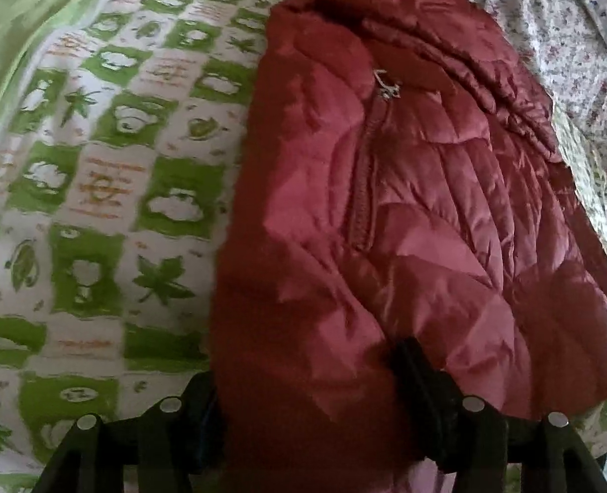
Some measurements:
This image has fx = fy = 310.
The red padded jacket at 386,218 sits 150 millimetres from the camera.
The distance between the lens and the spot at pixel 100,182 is 123 millimetres.
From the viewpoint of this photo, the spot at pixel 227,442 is 79 millimetres away.
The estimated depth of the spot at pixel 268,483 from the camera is 71 millimetres.
